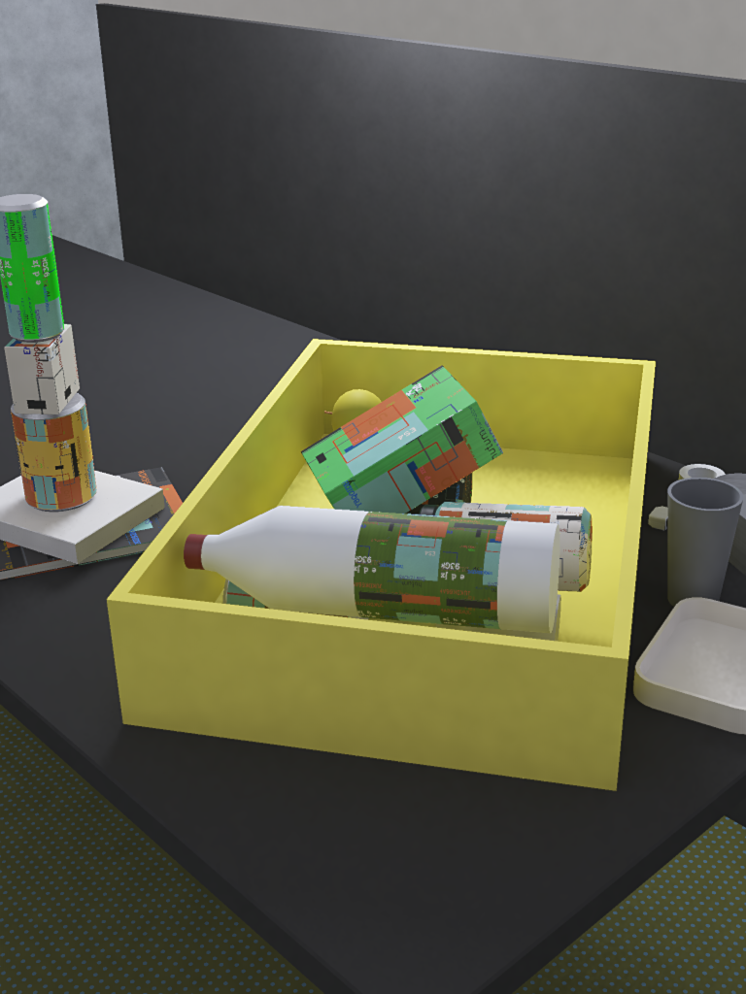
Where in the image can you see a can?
[29, 269]

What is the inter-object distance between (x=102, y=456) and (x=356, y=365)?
32.2cm

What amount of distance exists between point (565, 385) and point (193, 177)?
1.208 metres

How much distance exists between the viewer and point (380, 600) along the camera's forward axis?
39.38 inches

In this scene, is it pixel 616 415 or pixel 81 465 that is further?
pixel 616 415

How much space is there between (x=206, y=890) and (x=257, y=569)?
92.7cm

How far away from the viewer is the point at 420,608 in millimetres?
996

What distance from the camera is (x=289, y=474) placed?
1.404 meters

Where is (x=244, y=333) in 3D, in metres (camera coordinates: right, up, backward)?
(-0.192, 0.245, -1.873)

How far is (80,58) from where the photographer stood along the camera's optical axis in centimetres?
344.6

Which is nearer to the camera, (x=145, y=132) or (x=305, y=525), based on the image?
(x=305, y=525)

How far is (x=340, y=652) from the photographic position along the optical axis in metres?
0.948

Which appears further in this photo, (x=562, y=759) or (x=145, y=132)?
(x=145, y=132)

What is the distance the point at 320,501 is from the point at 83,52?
2520 millimetres

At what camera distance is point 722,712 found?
39.55 inches

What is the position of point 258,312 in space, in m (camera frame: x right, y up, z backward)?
(-0.179, 0.289, -1.959)

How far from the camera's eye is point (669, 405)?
5.673 feet

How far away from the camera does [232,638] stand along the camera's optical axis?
965mm
